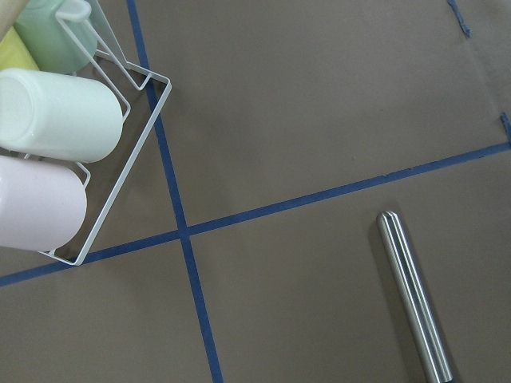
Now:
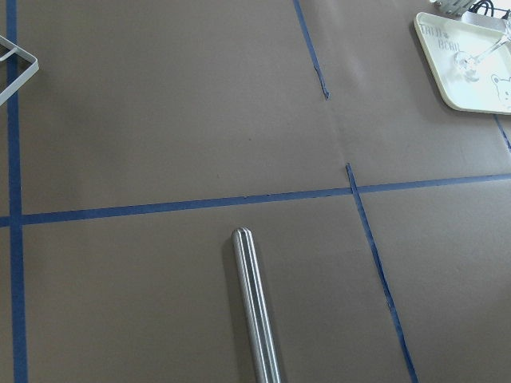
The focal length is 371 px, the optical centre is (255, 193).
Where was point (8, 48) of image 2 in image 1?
[144, 74]
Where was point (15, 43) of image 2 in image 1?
[148, 68]
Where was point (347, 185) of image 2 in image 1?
[505, 140]
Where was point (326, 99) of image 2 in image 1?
[466, 38]
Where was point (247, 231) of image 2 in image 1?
[392, 215]
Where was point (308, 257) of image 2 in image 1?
[464, 230]
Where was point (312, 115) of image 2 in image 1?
[451, 63]
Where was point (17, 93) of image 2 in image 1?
[160, 116]
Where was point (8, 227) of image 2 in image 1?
[179, 239]
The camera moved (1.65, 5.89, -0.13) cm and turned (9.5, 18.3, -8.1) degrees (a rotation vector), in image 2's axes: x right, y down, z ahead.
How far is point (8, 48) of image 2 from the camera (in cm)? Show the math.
Match in image 1: (144, 74)
Lens distortion: small
With the camera's turn undone = (144, 74) rotated by (-9.5, -18.3, 8.1) degrees = (22, 102)
Disparity in y = 102 - 48 = 54 px
Pixels from centre = 102 - 193 = -91 px
Depth = (focal length * move down - pixels from centre * move ahead) / disparity = (371 * 5.89 - (-91) * (-0.13)) / 54 = (2185.19 - 11.83) / 54 = 2173.36 / 54 = 40.2 cm
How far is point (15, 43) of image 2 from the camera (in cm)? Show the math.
Match in image 1: (148, 68)
Lens distortion: small
With the camera's turn undone = (148, 68) rotated by (-9.5, -18.3, 8.1) degrees = (29, 97)
Disparity in y = 97 - 43 = 54 px
Pixels from centre = 97 - 193 = -96 px
Depth = (focal length * move down - pixels from centre * move ahead) / disparity = (371 * 5.89 - (-96) * (-0.13)) / 54 = (2185.19 - 12.48) / 54 = 2172.71 / 54 = 40.2 cm
